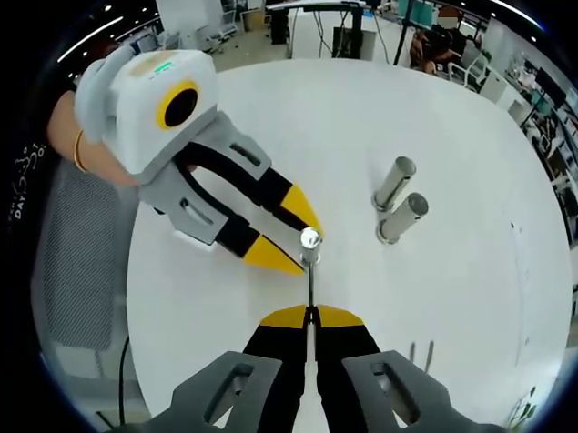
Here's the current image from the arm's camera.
Is the camera more than 40 centimetres away from the point at [375, 138]?

No.

Is the camera more than 9 centimetres away from the point at [207, 186]?

Yes.

Is the camera more than 10 centimetres away from the point at [203, 245]?

Yes.

Is the camera more than 40 centimetres away from the point at [284, 175]?

No.

